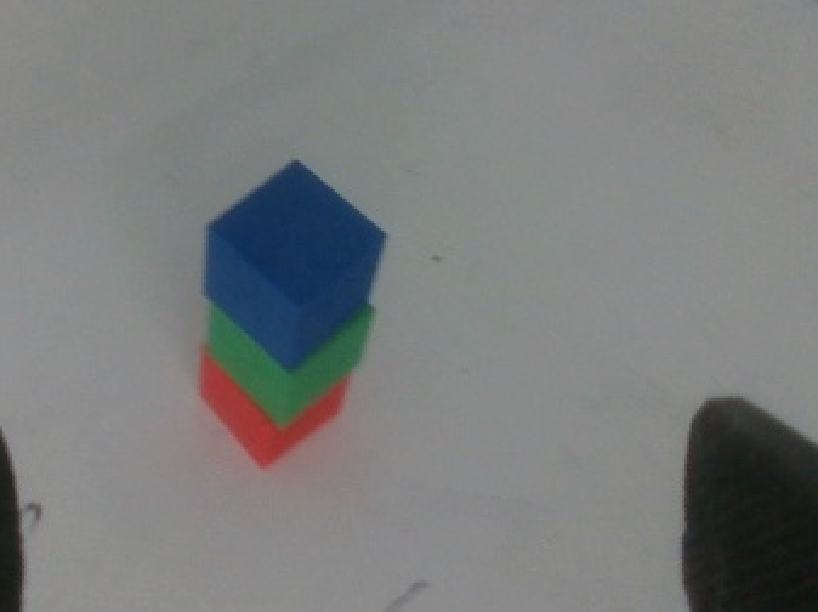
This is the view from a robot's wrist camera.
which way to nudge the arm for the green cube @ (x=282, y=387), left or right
Left
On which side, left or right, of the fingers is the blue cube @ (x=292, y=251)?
Left
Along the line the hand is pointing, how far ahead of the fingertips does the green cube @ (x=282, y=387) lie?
293 millimeters
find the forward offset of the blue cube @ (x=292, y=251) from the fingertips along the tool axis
282 millimeters
